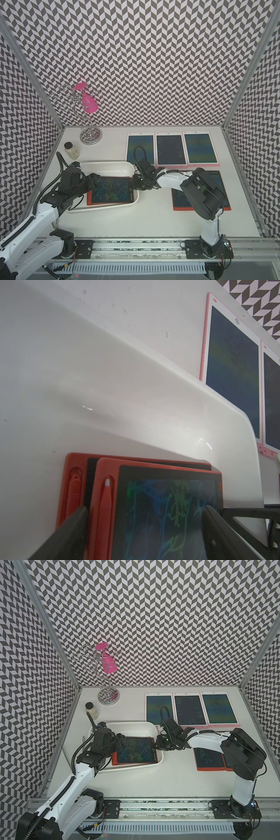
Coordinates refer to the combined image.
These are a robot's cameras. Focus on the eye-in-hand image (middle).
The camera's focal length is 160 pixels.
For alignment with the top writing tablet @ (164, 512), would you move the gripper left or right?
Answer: Hmm, right.
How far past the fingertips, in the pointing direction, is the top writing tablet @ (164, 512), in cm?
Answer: 2.2 centimeters ahead.
